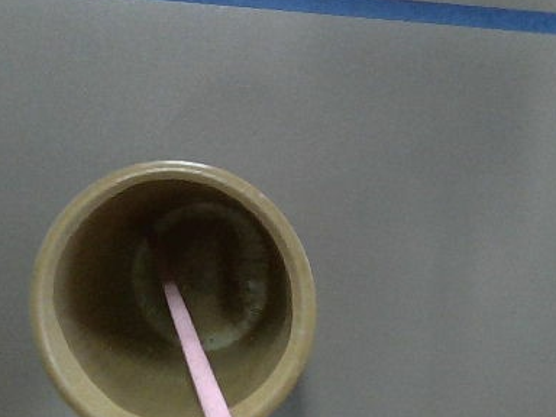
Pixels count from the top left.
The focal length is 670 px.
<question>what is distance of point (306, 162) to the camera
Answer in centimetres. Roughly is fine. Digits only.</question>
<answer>32</answer>
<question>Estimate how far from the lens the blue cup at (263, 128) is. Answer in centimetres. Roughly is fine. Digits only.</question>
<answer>Blue cup not found.</answer>
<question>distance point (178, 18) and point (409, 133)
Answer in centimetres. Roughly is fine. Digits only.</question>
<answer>12</answer>
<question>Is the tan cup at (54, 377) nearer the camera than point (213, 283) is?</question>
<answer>Yes.</answer>
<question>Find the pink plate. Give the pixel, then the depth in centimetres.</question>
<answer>Not found.</answer>
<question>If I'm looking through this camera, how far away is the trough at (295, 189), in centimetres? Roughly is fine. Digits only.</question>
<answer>No trough visible.</answer>
